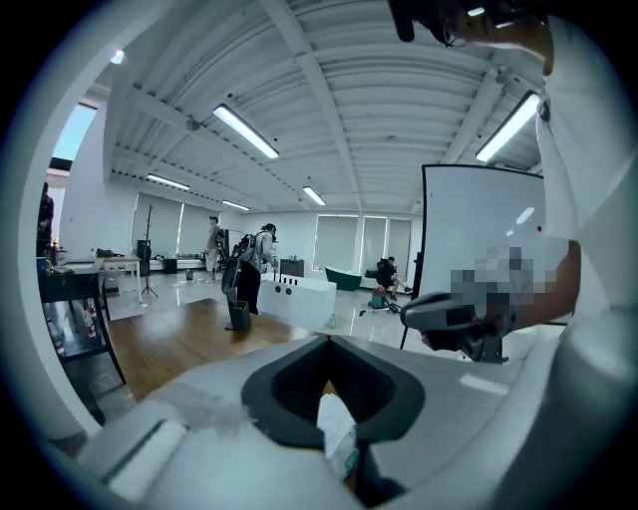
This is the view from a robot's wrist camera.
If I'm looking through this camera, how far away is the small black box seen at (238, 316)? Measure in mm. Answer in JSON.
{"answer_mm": 525}
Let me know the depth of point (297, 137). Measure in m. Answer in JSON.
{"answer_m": 2.000}
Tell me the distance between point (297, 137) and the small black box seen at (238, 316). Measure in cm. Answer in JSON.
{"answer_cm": 261.2}
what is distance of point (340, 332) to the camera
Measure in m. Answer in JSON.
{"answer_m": 2.152}
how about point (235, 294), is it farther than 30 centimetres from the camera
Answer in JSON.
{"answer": true}
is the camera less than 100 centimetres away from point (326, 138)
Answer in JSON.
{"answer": false}
